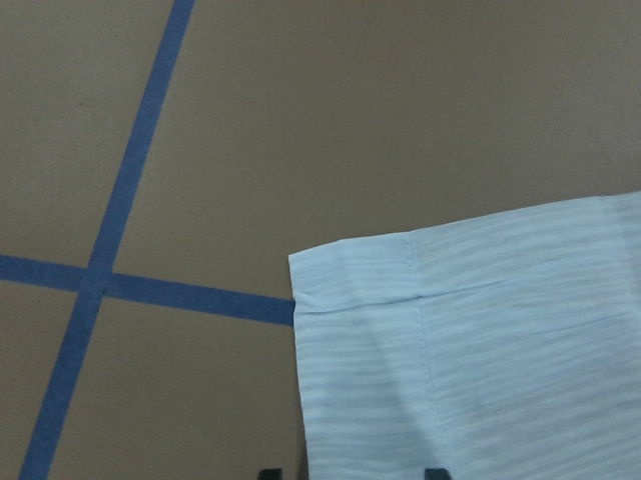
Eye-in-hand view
Relative to the camera, pixel (32,124) is deeper than pixel (435,371) by 35 millimeters.
The depth of pixel (57,252) is 185 millimeters.
Relative to the camera, pixel (325,118) sits at a depth of 206 millimeters.
The depth of pixel (172,294) is 179 millimeters.
Comparing pixel (487,434) with pixel (607,38), the object at greater depth is pixel (607,38).
A straight line from pixel (32,124) to pixel (435,371) would be 198 millimeters long.
